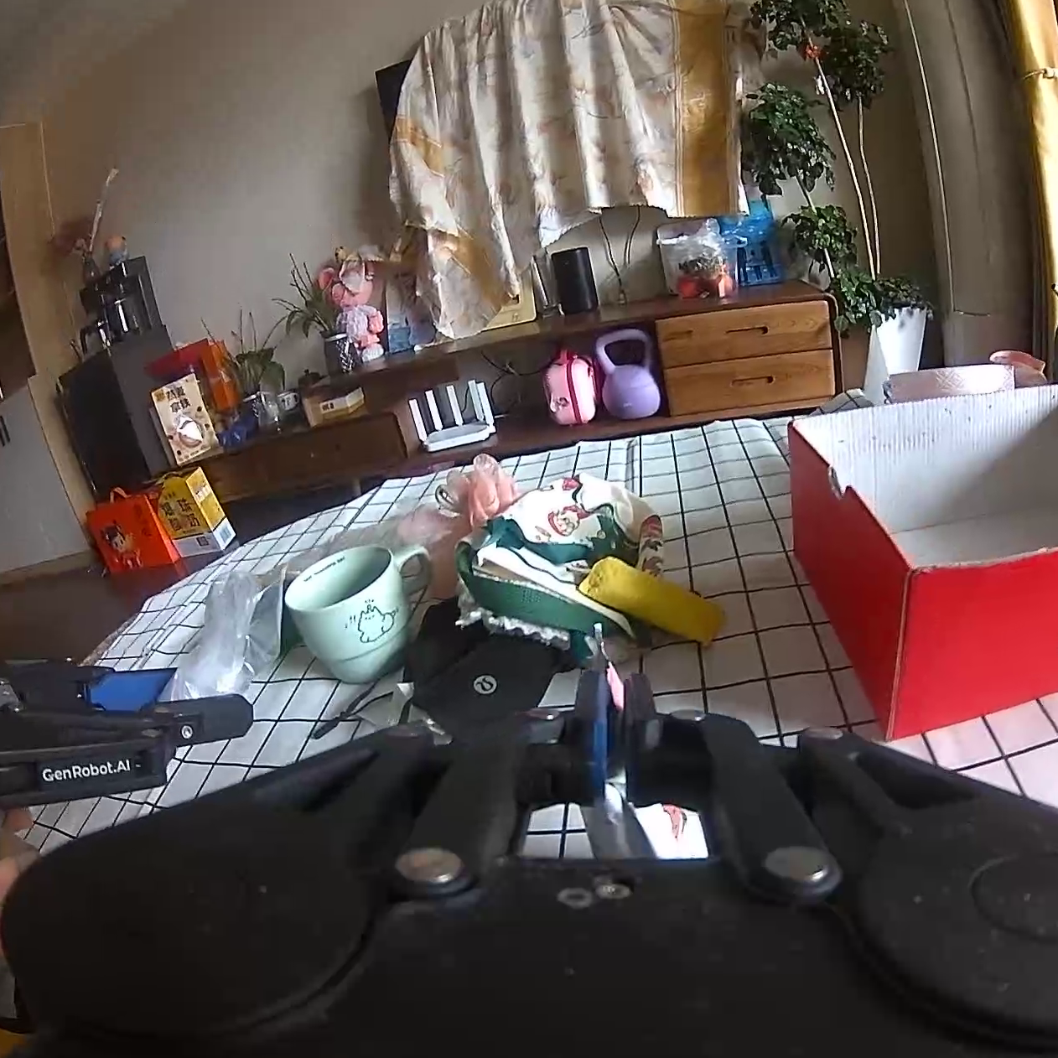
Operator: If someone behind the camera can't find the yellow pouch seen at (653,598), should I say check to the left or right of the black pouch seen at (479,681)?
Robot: right
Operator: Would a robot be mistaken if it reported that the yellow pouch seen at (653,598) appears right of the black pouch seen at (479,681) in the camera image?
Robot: no
